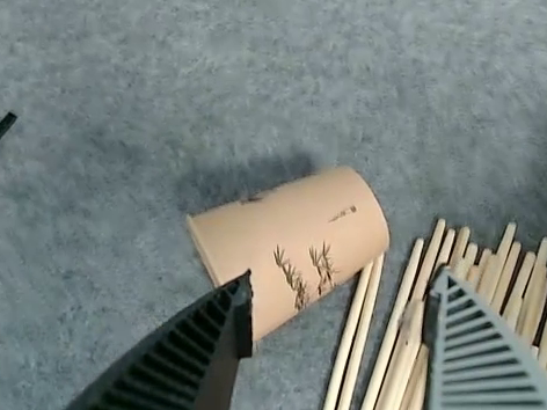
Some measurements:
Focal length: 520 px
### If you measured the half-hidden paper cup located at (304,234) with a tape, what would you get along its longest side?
8.9 centimetres

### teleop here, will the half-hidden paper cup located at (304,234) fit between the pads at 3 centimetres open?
no

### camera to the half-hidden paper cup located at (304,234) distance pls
24.5 centimetres

